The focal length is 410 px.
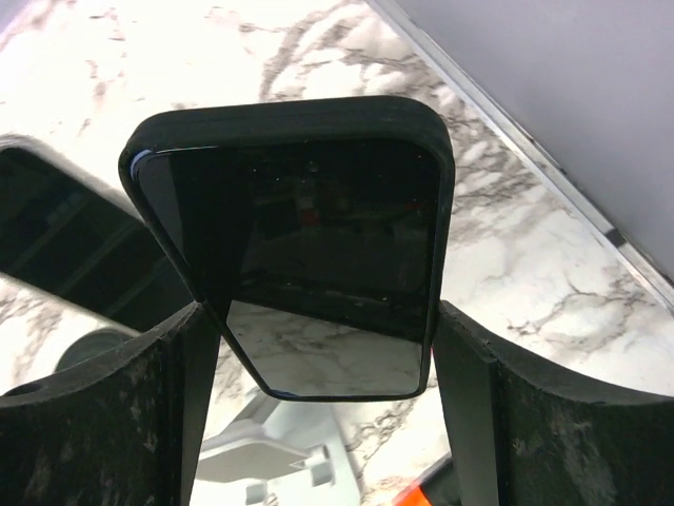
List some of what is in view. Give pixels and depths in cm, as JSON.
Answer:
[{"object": "phone", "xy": [306, 242], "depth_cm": 10.7}]

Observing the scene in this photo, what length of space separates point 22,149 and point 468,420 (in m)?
0.207

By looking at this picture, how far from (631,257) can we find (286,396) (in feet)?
0.868

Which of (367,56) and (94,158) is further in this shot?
(94,158)

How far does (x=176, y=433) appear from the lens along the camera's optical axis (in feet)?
0.342

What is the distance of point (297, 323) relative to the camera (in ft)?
0.454

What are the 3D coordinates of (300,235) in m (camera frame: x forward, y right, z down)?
(0.105, -0.010, -0.005)

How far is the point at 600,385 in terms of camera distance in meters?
0.073

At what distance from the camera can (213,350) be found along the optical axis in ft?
0.442

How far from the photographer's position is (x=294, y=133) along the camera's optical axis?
0.267 feet

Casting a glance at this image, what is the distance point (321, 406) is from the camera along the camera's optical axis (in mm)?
326

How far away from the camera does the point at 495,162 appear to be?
0.310 m

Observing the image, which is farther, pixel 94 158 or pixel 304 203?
pixel 94 158

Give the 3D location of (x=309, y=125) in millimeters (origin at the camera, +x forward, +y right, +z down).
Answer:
(81, -6, -26)

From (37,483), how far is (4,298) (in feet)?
1.388

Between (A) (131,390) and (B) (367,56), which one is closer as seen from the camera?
(A) (131,390)

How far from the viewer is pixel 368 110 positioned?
82 millimetres

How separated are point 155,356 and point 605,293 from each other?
305 mm
